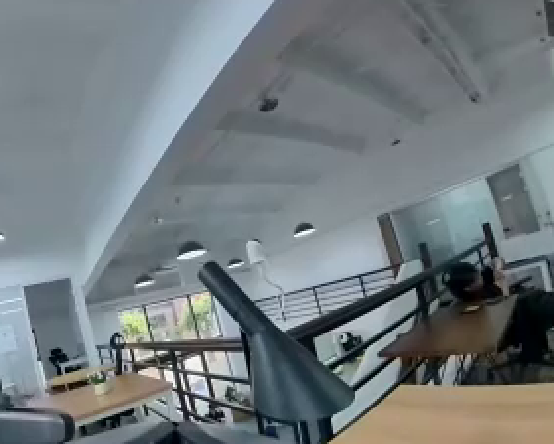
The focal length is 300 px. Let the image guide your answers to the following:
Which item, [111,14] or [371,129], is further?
[371,129]

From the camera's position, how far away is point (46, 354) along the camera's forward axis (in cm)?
375.4

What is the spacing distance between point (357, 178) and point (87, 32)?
6481 millimetres

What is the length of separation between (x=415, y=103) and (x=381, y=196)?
2.374m

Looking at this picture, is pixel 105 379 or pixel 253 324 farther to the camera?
pixel 105 379

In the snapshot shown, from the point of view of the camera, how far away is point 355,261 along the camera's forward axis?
24.620 ft

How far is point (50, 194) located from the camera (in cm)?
410.4

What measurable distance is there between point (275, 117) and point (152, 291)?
15.041 feet

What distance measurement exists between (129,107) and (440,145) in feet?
20.812

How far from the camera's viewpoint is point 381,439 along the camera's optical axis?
0.678 meters

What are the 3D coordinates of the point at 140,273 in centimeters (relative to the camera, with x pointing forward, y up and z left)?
(621.0, -112.0, 305.6)

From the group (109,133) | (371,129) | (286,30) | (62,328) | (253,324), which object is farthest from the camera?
(371,129)

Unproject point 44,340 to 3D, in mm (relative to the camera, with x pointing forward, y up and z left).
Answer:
(3802, -1983, 3953)

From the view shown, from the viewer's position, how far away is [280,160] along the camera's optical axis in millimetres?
6220

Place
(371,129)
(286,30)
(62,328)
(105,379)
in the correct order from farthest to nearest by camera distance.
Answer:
(371,129) → (62,328) → (105,379) → (286,30)

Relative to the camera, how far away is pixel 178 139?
1659 mm

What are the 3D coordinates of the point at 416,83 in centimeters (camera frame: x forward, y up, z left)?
(489.9, 224.7, -233.9)

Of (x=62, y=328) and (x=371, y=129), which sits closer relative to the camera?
(x=62, y=328)

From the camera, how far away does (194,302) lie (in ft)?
22.894

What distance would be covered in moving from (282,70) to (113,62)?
1.865 metres

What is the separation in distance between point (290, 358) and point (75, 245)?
5.571 meters

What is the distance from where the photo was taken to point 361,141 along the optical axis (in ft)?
21.320

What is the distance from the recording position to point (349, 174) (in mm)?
7660
